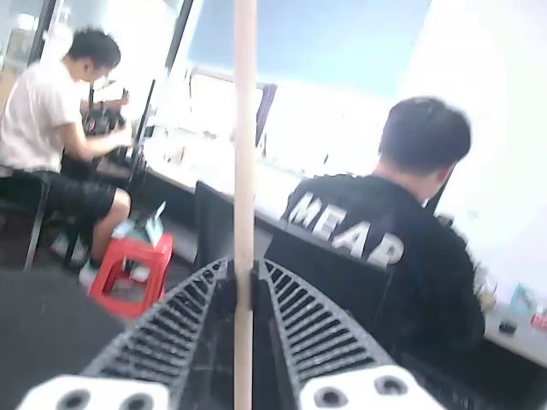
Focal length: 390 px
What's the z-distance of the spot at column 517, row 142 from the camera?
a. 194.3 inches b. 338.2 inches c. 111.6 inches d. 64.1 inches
d

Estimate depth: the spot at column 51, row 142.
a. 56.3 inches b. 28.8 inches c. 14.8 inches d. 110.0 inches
a

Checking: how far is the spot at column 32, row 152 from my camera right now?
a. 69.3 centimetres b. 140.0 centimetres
b

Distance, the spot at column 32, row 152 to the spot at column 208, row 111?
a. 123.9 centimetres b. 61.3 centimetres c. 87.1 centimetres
a

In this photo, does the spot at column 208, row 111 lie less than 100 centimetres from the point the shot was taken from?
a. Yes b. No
b

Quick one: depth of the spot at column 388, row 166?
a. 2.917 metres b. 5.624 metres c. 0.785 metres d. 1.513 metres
c

